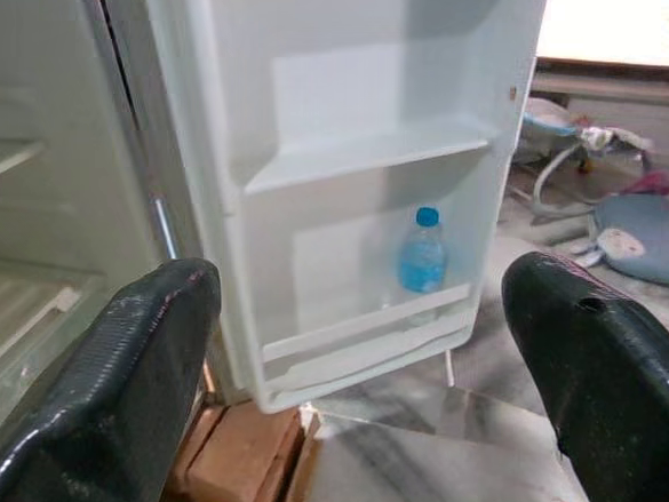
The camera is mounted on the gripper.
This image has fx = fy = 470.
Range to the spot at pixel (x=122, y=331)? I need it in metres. 0.066
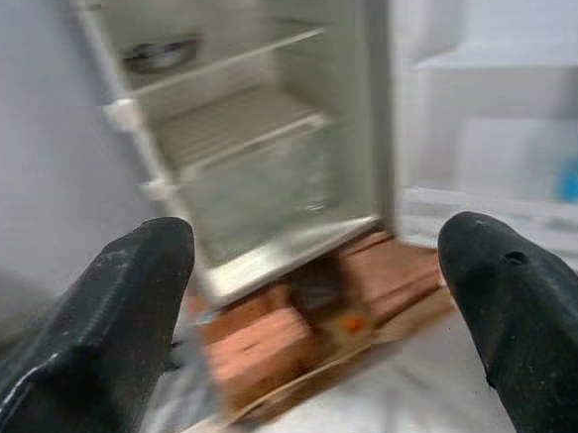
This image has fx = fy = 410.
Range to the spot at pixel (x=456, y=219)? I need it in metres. 0.100
